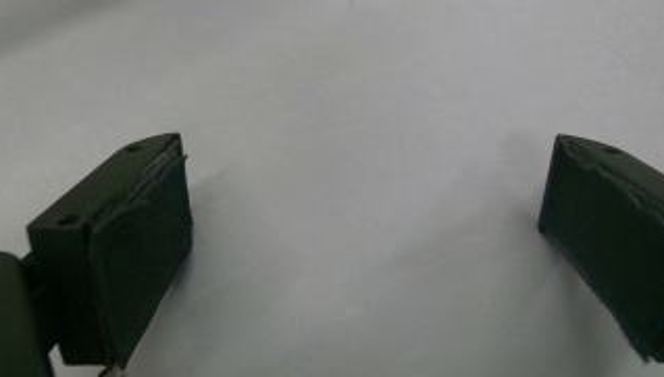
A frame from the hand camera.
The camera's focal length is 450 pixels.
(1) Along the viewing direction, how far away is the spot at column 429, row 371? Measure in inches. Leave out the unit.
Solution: 3.7
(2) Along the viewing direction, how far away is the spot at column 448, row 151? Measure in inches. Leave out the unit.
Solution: 4.4
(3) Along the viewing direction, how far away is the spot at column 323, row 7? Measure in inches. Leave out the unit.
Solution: 5.1
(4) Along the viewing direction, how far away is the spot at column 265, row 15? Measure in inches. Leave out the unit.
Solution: 5.0
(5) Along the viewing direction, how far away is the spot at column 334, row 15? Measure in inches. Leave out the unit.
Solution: 5.0
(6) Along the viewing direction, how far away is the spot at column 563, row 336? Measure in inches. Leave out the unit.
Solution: 3.8
